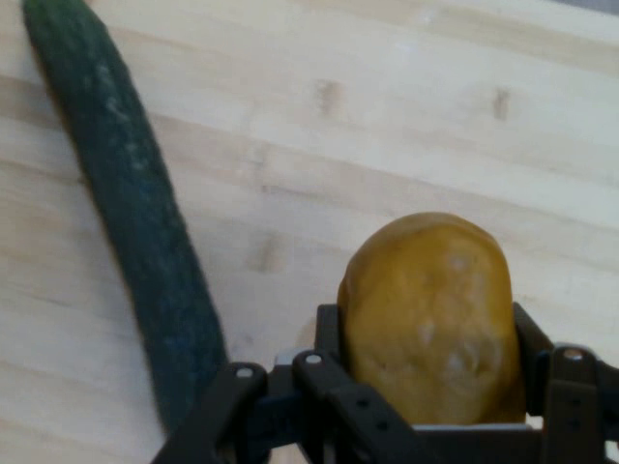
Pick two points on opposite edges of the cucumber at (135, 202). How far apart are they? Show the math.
True size ≈ 3.4 cm
Endpoints: (100, 215), (172, 190)
Size in pixels = sqrt((172 - 100)^2 + (215 - 190)^2) = 76 px
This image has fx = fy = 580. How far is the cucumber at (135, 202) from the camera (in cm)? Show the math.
Depth = focal length * true size / size in pixels = 580 * 3.4 / 76 = 25.9 cm
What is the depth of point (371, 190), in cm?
30.8
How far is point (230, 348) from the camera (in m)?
0.278
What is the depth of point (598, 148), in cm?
32.0
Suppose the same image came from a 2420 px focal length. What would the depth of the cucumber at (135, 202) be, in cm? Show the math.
Depth = focal length * true size / size in pixels = 2420 * 3.4 / 76 = 108.3 cm
